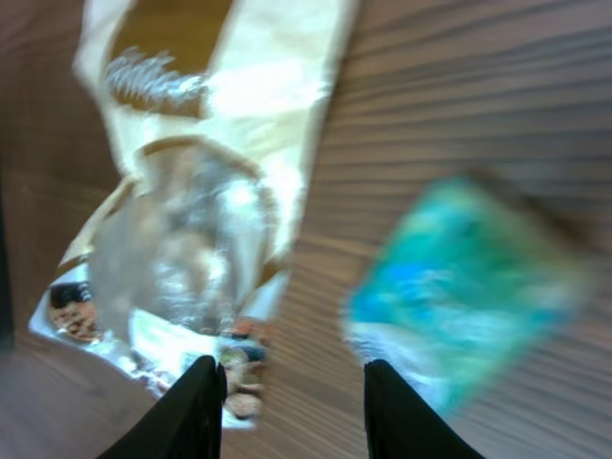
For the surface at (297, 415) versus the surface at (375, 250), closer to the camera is the surface at (375, 250).
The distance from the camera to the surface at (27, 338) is 393 mm.
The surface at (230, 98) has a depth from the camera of 165 mm.
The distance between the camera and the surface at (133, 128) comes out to 197 mm.
